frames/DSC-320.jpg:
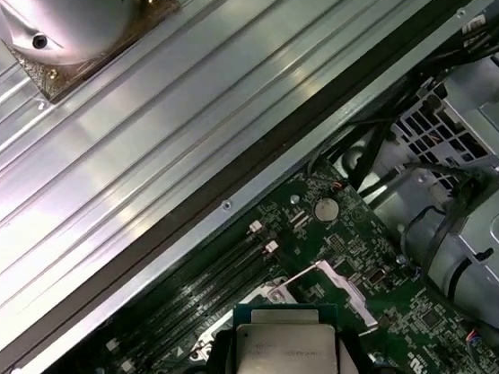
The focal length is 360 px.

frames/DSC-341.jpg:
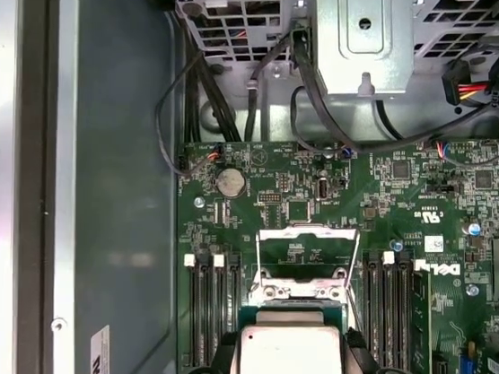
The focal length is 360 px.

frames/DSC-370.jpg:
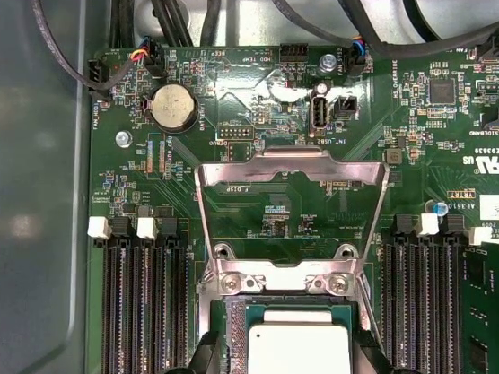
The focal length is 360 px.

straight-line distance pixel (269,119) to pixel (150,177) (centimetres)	6.1
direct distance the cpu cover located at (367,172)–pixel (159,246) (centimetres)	9.8
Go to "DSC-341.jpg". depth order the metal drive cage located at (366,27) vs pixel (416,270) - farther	pixel (416,270)
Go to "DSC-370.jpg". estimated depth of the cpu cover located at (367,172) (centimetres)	15.8
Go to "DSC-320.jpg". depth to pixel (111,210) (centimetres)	34.1
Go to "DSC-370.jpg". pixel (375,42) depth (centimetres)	14.1
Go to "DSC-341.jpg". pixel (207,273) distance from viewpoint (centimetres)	25.4
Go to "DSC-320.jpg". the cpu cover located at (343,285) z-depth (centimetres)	24.2
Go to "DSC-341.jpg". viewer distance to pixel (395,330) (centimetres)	24.3
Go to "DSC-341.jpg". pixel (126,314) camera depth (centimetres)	18.1
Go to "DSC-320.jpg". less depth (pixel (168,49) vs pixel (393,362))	pixel (393,362)
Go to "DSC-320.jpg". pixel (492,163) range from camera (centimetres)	22.6
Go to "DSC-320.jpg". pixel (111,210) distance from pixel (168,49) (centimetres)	16.6
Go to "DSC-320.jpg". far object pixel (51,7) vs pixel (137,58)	pixel (137,58)
